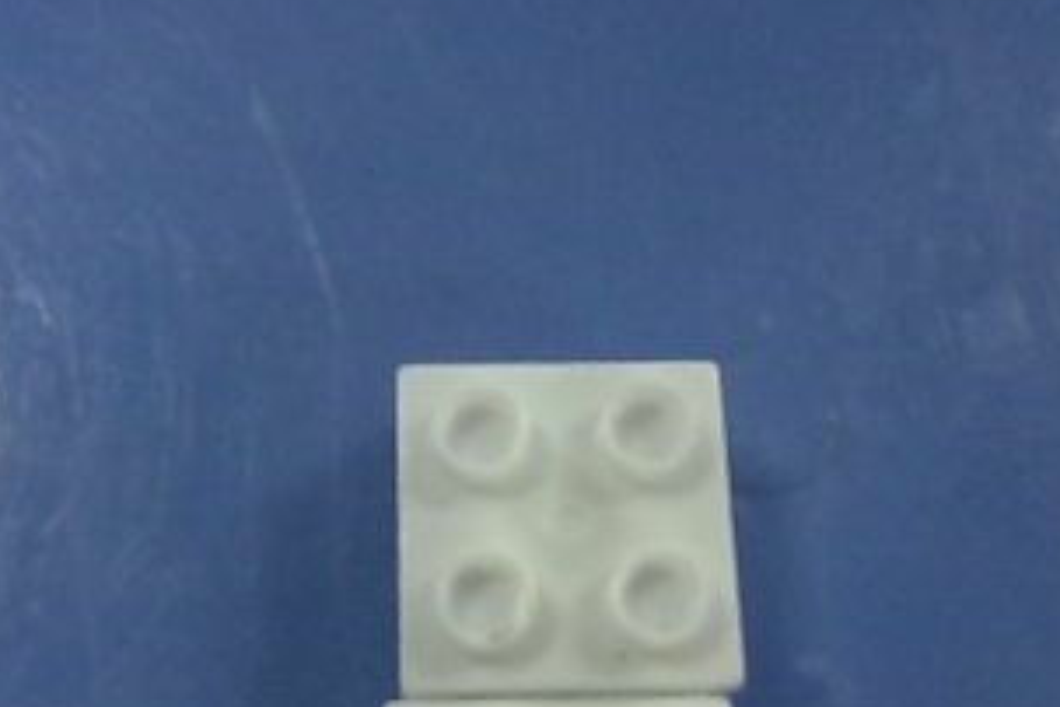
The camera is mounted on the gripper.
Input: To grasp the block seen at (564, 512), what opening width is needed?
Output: 0.031 meters
